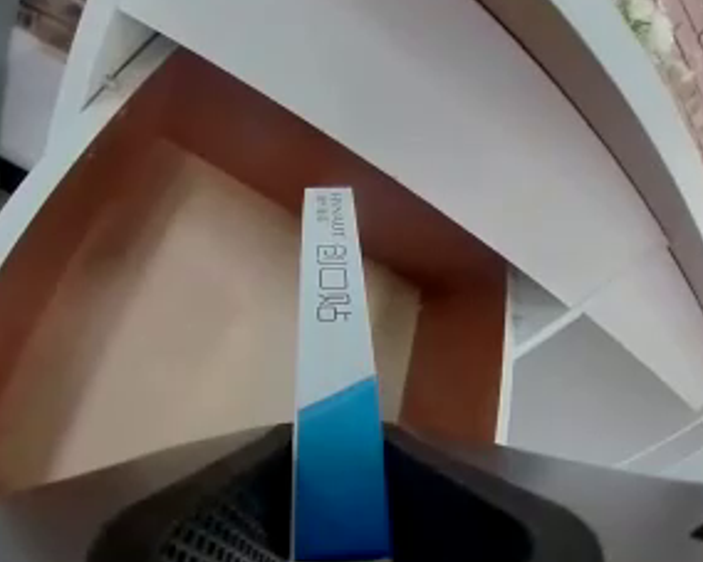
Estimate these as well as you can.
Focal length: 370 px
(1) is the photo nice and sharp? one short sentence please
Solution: no, it's fairly soft and a bit blurry.
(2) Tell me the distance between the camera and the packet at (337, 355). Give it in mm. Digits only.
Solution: 109
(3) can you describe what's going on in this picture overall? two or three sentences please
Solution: a slim white and blue box is being held by a dark gripper over an open drawer. the drawer has reddish-brown sides and a pale base, and nothing can be seen lying in it. white furniture surrounds it, with a bit of something leafy and reddish in the top right corner.
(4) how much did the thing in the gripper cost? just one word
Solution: unknown
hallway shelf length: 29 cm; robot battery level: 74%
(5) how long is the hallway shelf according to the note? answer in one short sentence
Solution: the hallway shelf is 29 cm long.
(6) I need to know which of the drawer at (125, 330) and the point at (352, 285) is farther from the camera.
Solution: drawer at (125, 330)
